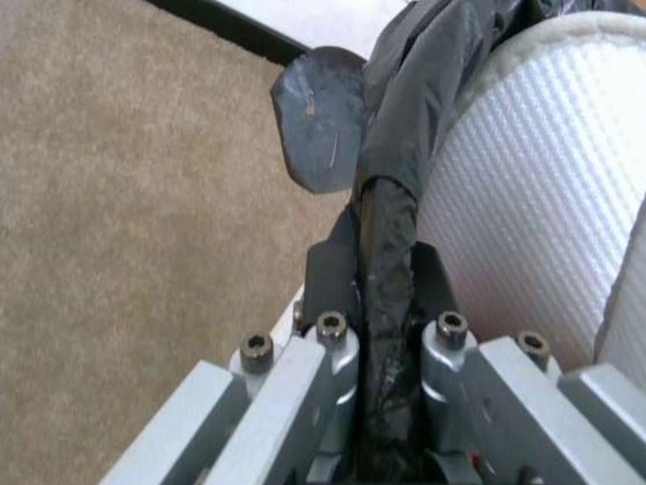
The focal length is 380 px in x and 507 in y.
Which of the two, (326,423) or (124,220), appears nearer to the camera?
(326,423)

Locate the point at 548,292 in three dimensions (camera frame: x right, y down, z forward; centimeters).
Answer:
(9.5, 1.6, 15.4)

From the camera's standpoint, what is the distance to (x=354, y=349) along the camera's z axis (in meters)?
0.088

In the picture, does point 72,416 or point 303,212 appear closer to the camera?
point 72,416

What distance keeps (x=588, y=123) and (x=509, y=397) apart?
0.095 meters

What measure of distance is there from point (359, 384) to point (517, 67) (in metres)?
0.100

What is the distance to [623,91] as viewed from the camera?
4.65 inches

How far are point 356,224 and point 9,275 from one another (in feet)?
1.689

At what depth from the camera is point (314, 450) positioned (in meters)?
0.079

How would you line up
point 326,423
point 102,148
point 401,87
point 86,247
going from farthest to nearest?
point 102,148 > point 86,247 > point 401,87 > point 326,423

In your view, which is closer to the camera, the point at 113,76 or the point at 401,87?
the point at 401,87

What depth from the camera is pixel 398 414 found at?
3.36 inches

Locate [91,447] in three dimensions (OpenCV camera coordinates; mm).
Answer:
(-264, 175, 428)

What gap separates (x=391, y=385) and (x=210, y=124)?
621mm

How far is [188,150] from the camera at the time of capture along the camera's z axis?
0.611 m

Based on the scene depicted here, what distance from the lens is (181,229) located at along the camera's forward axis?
1.832ft

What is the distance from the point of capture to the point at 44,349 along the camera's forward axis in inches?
17.39

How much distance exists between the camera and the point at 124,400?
456 mm

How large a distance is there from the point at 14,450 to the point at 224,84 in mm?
502

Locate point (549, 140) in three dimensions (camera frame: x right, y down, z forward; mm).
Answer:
(82, -28, 132)

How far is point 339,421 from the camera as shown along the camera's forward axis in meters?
0.087

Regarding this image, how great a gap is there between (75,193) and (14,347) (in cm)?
16.4

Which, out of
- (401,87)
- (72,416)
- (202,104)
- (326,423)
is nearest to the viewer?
(326,423)
